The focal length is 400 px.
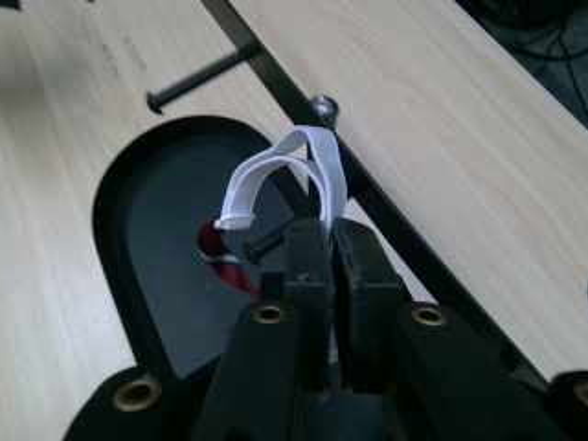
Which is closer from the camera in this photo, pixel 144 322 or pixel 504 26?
pixel 144 322

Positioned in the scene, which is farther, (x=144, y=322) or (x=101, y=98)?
(x=101, y=98)

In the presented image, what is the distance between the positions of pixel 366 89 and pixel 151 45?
0.221 meters

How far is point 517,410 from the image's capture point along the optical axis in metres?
0.050

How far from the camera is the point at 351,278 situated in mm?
78

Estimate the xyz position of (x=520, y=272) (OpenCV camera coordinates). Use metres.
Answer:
(0.170, 0.039, 0.302)

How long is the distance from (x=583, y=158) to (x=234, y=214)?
31.8 cm

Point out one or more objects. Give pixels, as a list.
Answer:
- peg [265, 247]

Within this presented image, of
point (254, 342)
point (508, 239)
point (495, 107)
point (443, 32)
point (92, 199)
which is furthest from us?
point (443, 32)

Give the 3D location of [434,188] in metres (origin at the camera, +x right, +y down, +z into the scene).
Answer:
(0.115, -0.026, 0.330)

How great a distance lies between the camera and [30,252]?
12.45 inches

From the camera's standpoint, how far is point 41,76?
0.388 metres

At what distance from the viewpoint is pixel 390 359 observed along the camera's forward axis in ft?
0.232

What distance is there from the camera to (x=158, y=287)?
0.300 metres

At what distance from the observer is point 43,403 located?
27.3 centimetres

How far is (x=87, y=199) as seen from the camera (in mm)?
334

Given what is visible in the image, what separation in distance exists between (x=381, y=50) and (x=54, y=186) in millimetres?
326

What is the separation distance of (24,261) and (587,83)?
1492 millimetres
